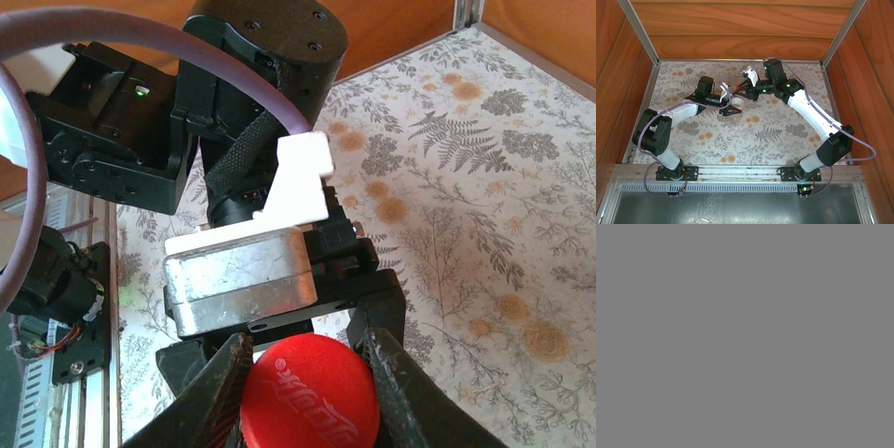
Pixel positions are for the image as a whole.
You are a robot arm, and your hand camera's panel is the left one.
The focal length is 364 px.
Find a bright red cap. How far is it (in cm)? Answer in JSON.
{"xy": [309, 396], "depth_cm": 7.3}
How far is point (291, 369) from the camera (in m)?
0.076
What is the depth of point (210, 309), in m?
0.101
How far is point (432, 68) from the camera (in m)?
0.611
